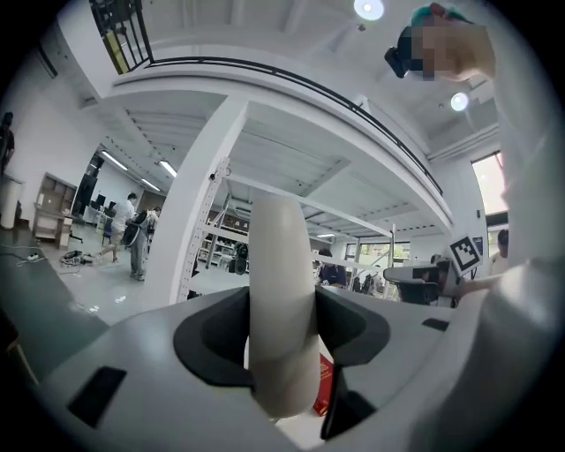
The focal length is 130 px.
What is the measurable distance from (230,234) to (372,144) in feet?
6.108

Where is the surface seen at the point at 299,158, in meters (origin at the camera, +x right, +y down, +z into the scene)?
(0.299, -1.085, 2.051)

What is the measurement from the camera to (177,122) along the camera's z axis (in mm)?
1525

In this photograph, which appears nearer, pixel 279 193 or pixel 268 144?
pixel 279 193

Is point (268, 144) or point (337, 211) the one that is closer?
point (337, 211)

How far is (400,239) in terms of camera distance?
12.597 ft

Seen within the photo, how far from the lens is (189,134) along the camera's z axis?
5.984 ft

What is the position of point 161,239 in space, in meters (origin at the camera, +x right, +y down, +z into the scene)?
(-0.760, 0.097, 0.673)

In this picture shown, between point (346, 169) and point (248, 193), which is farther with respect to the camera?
point (346, 169)

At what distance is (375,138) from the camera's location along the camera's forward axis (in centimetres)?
126.8

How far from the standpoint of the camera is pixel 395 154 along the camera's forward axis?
1.352m

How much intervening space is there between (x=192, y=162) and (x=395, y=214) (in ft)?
12.307

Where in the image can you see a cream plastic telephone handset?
(281, 300)

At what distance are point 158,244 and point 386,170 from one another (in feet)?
7.869

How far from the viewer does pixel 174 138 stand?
190.2cm

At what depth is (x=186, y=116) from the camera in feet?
4.708

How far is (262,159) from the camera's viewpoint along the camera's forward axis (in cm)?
227.7

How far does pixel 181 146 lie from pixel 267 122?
2232mm
